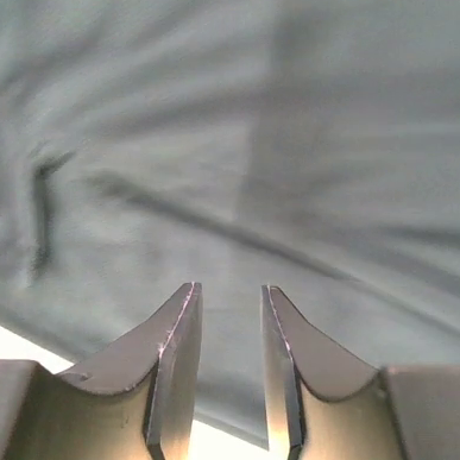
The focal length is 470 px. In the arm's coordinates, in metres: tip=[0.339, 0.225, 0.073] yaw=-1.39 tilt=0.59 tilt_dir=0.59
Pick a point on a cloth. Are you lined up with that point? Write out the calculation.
Cloth: at (94, 132)
Spot straight below the gripper: (264, 239)
Offset right in the image ~ -0.077 m
Offset up in the image ~ 0.042 m
Image right, in the arm's axes = (cos(yaw), sin(yaw)) = (cos(-1.39), sin(-1.39)) = (0.180, -0.984)
Image up, in the arm's axes = (-sin(yaw), cos(yaw)) = (0.984, 0.180)
Move = offset right * image right + offset up * image up = -0.077 * (0.180, -0.984) + 0.042 * (0.984, 0.180) = (0.027, 0.083) m
Goal = tip + move = (0.339, 0.225) + (0.027, 0.083) = (0.366, 0.308) m
Distance to move = sqrt(0.027**2 + 0.083**2) = 0.087 m
Lined up (within 0.02 m)? 0.087 >= 0.02, so no
